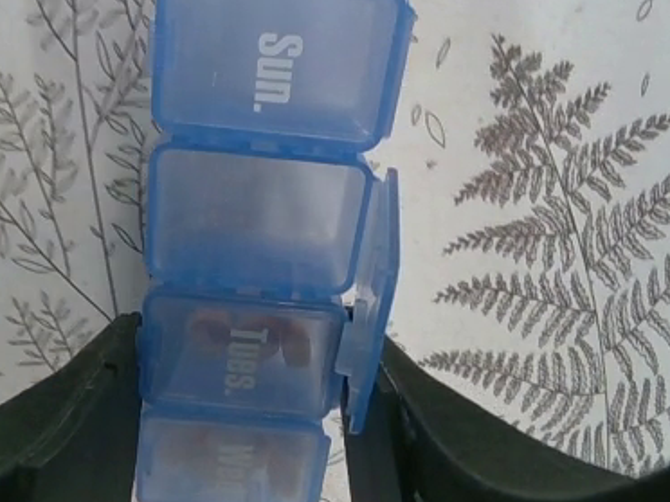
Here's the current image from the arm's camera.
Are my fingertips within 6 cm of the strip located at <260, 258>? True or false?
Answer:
true
